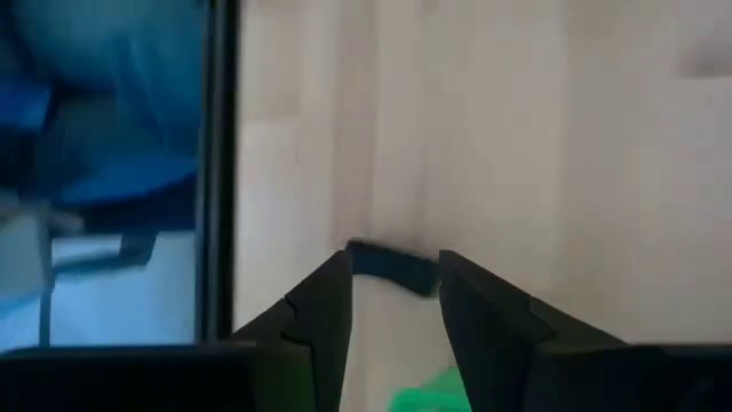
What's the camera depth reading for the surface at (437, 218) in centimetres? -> 19.4
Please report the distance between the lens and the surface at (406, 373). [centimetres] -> 20.0
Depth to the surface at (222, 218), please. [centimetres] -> 24.3
